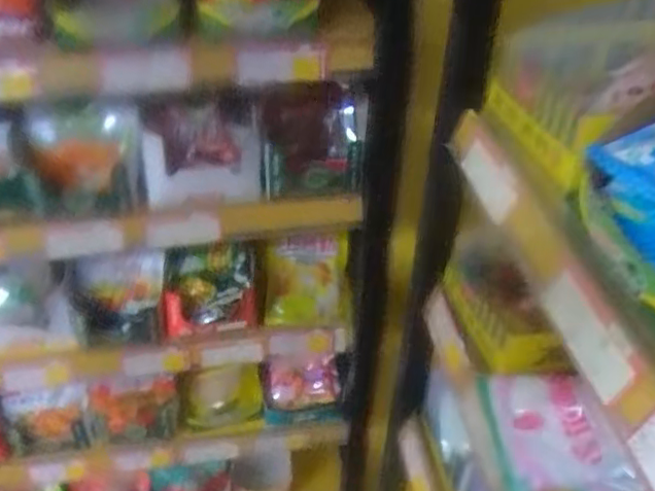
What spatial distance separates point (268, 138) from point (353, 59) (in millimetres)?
143

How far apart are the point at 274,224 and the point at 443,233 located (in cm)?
31.8

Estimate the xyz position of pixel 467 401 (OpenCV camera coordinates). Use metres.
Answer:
(0.132, 0.148, 0.623)

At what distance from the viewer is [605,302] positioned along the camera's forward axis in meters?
0.371

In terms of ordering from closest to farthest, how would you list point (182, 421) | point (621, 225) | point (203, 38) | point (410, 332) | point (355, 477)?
1. point (621, 225)
2. point (203, 38)
3. point (182, 421)
4. point (410, 332)
5. point (355, 477)

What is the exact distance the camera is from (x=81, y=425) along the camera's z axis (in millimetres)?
972

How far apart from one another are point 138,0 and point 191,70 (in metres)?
0.090

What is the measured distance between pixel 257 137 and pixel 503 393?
0.387 meters

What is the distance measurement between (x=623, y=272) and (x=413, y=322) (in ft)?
2.641

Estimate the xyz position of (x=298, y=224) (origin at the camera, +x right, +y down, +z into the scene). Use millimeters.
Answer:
(-36, -25, 788)

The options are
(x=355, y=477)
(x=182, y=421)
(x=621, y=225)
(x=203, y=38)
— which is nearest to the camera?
(x=621, y=225)

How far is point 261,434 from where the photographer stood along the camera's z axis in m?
1.024

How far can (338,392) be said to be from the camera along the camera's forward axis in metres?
1.023

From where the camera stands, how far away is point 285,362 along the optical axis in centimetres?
102.8

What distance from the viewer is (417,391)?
4.019 feet

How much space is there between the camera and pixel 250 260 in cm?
87.5

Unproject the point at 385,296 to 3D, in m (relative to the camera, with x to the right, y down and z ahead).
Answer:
(0.102, 0.090, 1.150)

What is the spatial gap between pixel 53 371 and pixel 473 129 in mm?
637

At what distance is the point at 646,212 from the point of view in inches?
13.91

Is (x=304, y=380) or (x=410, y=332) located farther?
(x=410, y=332)

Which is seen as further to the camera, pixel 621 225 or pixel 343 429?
pixel 343 429

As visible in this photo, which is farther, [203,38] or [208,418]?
[208,418]

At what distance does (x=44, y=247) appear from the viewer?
0.718 metres
